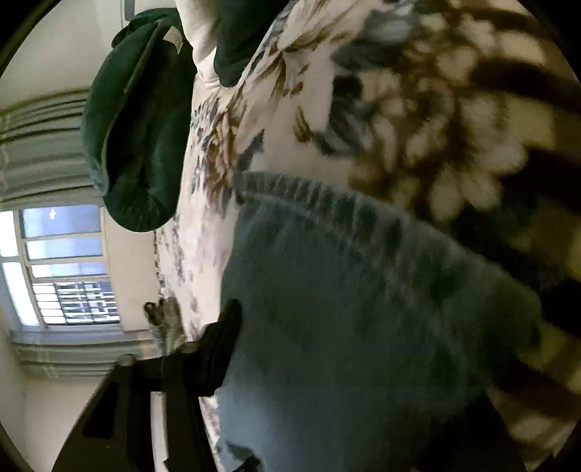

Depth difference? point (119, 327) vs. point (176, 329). The camera's distance to point (119, 327) is greater than its distance to point (176, 329) by 2.7 ft.
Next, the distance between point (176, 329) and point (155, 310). The distance of point (176, 329) from point (155, 310) is about 0.4 ft.
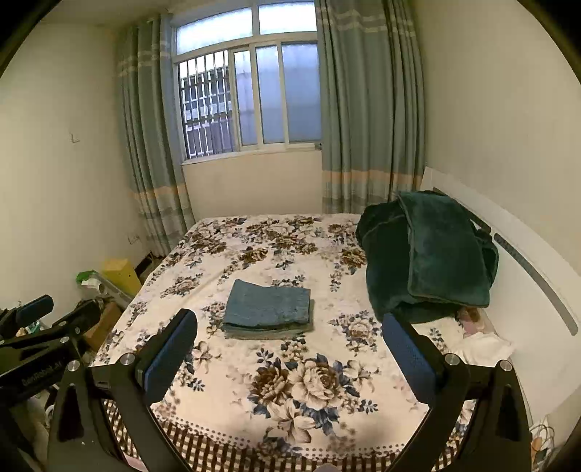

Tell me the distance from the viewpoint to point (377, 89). The camera's distance to point (377, 89) comes out to 4.0 ft.
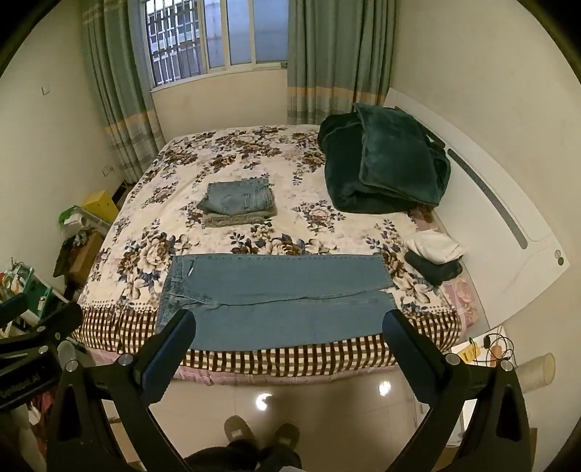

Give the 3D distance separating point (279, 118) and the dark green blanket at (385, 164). The straight-line distance between point (279, 118) and the dark green blanket at (385, 164) is 4.2 ft.
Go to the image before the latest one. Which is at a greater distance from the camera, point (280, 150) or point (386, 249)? Looking at point (280, 150) and point (386, 249), the one further back is point (280, 150).
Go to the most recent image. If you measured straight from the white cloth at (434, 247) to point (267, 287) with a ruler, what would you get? The Euclidean distance from the white cloth at (434, 247) to point (267, 287) measures 2.2 ft.
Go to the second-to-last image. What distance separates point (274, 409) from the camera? Point (274, 409) lies at roughly 1.7 ft from the camera.
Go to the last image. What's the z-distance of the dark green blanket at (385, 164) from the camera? The distance between the lens and the dark green blanket at (385, 164) is 2.6 ft.
